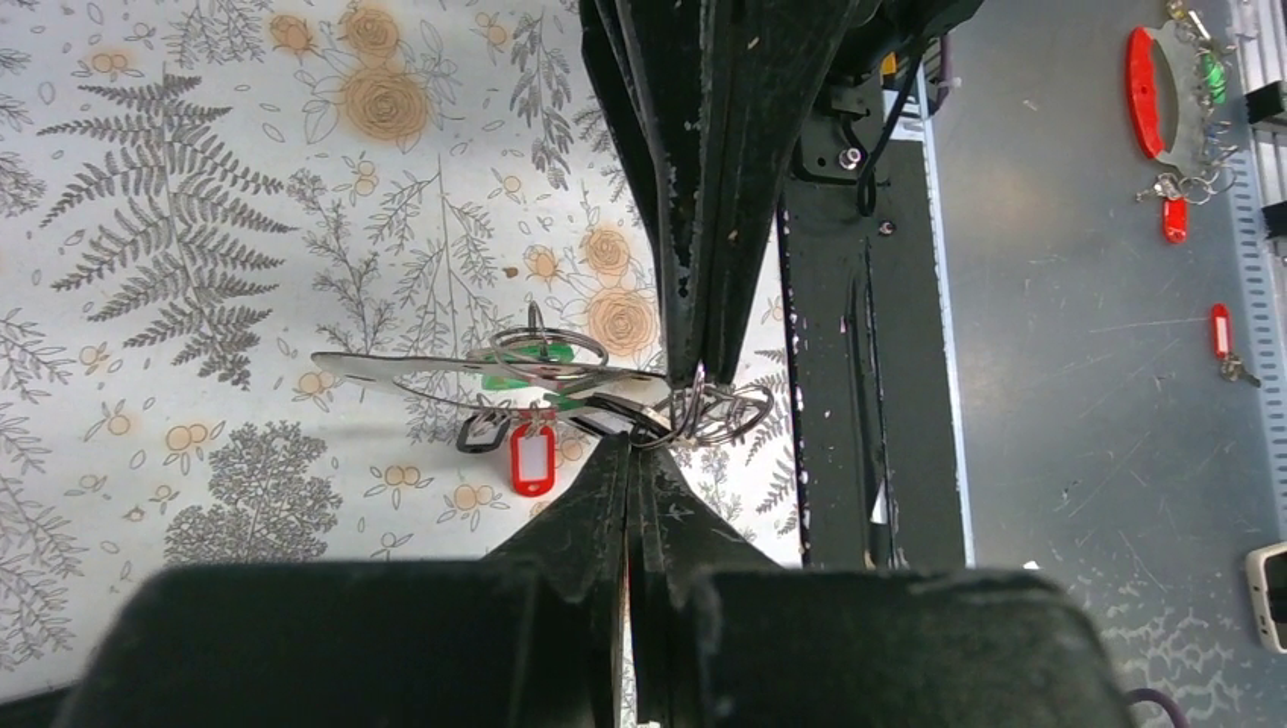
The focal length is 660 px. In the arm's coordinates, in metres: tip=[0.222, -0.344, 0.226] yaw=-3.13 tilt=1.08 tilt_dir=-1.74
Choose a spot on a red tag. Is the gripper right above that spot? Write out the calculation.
Red tag: pixel (528, 448)
Where the gripper would land: (516, 473)
Error right in the image ≈ 0.006 m
Error up in the image ≈ 0.014 m
Image right, in the arm's axes = (cos(yaw), sin(yaw)) = (cos(-3.13), sin(-3.13)) = (-1.000, -0.012)
Image up, in the arm's axes = (-sin(yaw), cos(yaw)) = (0.012, -1.000)
Move = error right × image right + error up × image up = 0.006 × (-1.000, -0.012) + 0.014 × (0.012, -1.000) = (-0.006, -0.014) m
Target = tip + move = (0.222, -0.344) + (-0.006, -0.014) = (0.216, -0.358) m
Distance to move = √((-0.006)² + (-0.014)²) = 0.015 m
Lined up (within 0.02 m)? 0.015 < 0.02, so yes
